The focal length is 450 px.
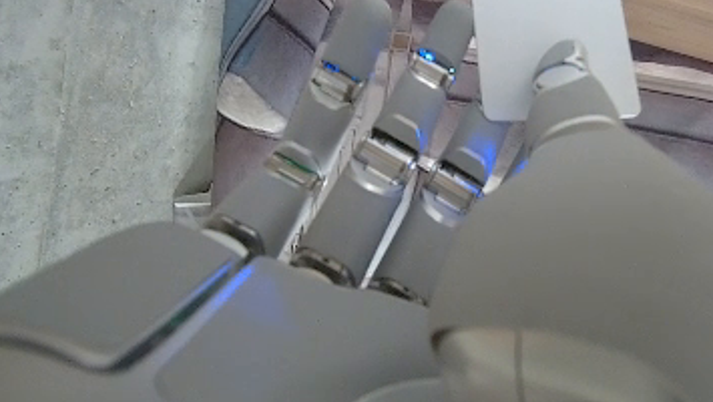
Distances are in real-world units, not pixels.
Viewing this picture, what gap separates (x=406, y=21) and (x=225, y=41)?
255 millimetres

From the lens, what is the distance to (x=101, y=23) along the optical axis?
0.571 metres

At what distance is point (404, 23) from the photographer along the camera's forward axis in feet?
2.036

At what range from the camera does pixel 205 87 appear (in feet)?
2.561

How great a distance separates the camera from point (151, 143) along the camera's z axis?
0.709 metres

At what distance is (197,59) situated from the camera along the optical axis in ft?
2.444

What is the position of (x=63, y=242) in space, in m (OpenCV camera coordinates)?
(-0.331, 0.043, 0.624)

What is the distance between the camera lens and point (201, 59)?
75.2 cm

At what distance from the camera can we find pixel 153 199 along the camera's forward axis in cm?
75.2

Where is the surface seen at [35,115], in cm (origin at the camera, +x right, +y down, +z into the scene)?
(-31.1, -8.1, 53.7)

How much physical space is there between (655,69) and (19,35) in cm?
67.9

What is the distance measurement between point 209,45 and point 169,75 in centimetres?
9.1

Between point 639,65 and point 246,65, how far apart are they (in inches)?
20.85

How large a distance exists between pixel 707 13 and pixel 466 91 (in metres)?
0.297

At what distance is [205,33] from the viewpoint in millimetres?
740

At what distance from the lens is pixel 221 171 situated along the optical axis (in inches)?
28.13

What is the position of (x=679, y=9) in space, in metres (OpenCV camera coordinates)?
(0.302, -0.168, 0.359)
